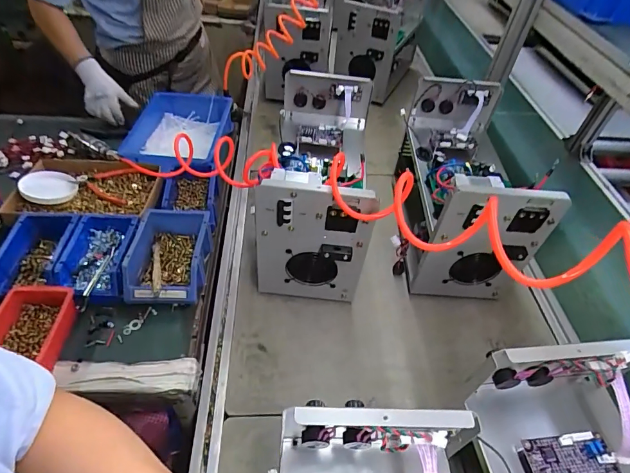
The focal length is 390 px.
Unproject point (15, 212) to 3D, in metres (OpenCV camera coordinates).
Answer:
(-0.565, -0.046, 0.734)

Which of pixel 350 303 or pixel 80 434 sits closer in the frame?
pixel 80 434

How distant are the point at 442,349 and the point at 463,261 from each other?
6.27 inches

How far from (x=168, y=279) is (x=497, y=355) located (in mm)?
557

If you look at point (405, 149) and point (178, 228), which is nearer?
point (178, 228)

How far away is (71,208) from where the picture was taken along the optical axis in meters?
0.76

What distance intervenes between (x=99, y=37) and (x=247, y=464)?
1.23 metres

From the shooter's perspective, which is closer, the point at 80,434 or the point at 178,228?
the point at 80,434

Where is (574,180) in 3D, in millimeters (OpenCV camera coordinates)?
(761, -163, 1139)

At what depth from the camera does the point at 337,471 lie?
1.457 ft

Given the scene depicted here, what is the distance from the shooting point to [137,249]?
0.71 meters

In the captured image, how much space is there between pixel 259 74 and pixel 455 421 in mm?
1232

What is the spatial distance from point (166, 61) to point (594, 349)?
1.24 metres

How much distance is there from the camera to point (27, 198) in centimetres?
76.3

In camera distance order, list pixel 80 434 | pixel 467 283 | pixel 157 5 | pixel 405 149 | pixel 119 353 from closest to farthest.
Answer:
1. pixel 80 434
2. pixel 119 353
3. pixel 467 283
4. pixel 405 149
5. pixel 157 5

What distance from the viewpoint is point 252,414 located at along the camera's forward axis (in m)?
0.60

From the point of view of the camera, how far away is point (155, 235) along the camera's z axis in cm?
76.4

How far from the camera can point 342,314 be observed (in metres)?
0.74

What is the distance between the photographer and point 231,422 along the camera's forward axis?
1.944 ft

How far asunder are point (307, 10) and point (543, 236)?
2.628 feet

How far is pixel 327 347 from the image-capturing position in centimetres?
69.9

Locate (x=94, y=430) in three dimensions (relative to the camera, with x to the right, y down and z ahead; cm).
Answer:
(-17.7, 15.6, 31.1)

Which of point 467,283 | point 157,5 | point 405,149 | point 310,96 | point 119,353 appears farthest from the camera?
point 157,5
